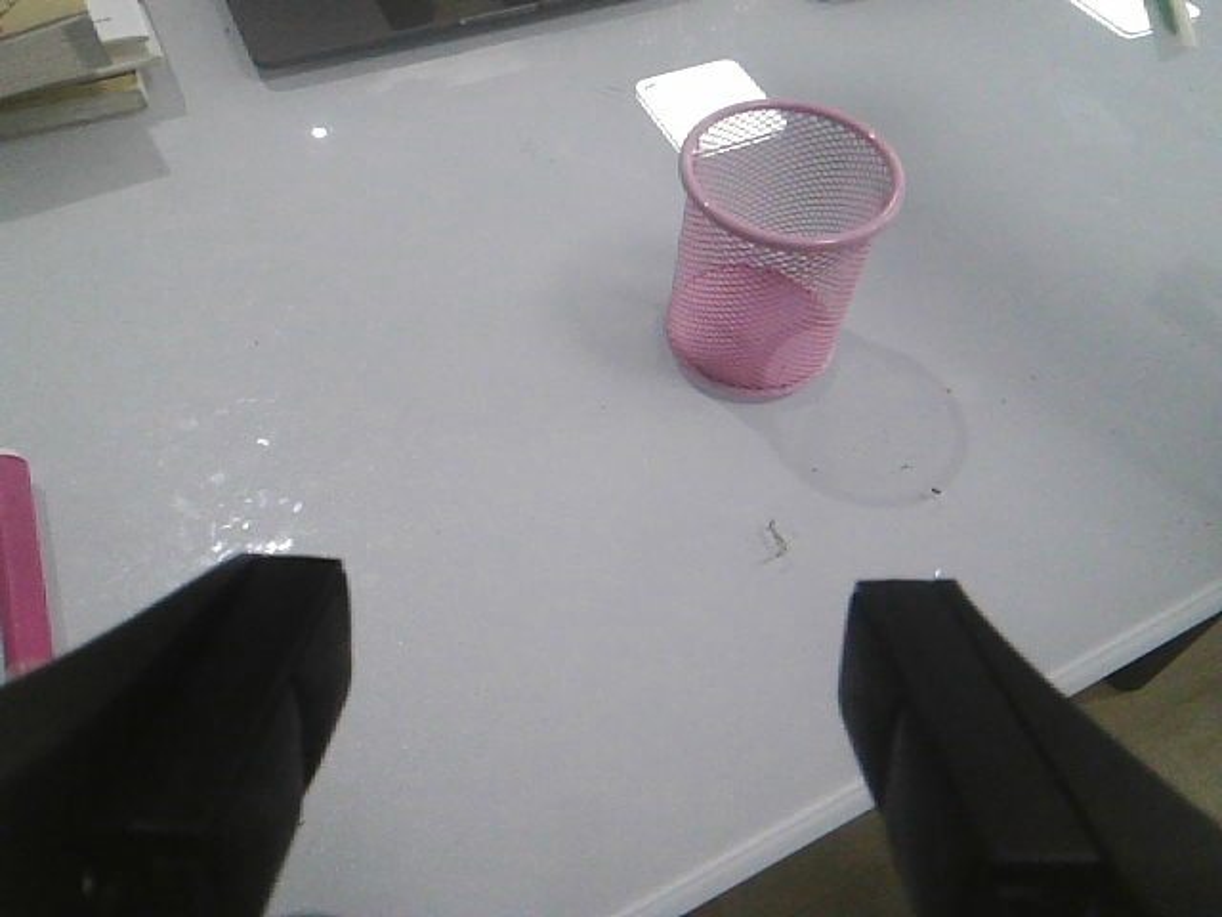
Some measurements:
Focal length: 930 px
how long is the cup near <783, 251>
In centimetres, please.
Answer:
12.7 cm
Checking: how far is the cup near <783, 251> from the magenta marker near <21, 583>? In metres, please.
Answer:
0.311 m
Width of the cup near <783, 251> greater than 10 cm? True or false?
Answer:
False
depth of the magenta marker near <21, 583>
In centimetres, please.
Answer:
35.2 cm
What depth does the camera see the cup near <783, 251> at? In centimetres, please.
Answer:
35.4 cm
